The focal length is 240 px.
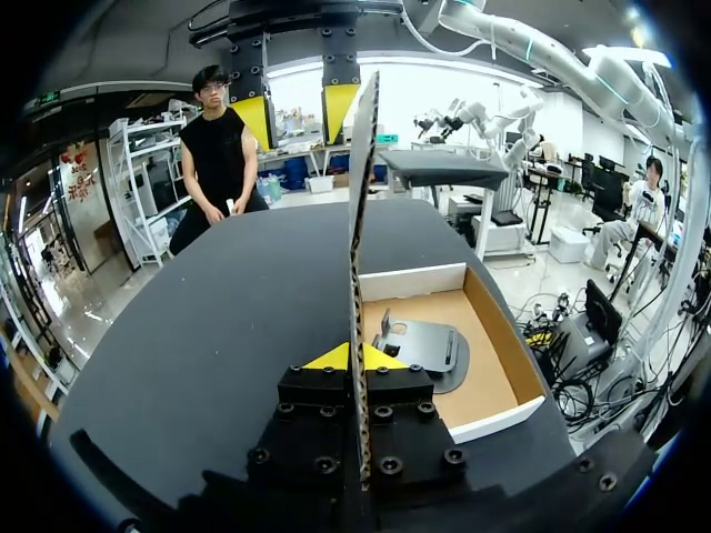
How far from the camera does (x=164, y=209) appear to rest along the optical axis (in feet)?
7.358

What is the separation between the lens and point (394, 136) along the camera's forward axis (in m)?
3.991

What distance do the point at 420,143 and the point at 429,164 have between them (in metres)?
2.937

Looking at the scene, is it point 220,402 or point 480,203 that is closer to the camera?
point 220,402

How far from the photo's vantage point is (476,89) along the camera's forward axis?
3441mm

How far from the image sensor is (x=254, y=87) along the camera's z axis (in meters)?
0.097

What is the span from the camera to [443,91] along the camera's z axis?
3579 millimetres

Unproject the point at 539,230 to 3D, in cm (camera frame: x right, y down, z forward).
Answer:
(183.2, -30.8, 183.5)

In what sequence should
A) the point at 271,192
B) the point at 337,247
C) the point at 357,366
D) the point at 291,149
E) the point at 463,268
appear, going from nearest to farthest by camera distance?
the point at 357,366
the point at 463,268
the point at 337,247
the point at 271,192
the point at 291,149

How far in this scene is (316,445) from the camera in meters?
0.051

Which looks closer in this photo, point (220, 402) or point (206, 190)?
point (220, 402)

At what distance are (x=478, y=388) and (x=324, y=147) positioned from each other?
450.8 cm

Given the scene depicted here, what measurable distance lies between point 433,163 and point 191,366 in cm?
145.0

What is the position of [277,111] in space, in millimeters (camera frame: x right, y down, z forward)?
(-1688, -3143, 4005)

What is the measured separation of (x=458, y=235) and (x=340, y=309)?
0.932 ft

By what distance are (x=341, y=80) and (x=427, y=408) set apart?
0.154 m

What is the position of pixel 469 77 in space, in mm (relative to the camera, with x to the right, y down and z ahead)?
(2314, -3810, 3325)

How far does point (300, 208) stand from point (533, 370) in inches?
25.84

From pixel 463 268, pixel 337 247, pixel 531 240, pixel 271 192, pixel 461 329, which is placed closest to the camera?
pixel 461 329

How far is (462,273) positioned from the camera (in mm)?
276

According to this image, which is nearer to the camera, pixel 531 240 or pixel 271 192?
pixel 531 240

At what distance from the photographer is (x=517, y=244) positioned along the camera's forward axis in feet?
5.217

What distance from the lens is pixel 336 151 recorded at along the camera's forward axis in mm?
4144
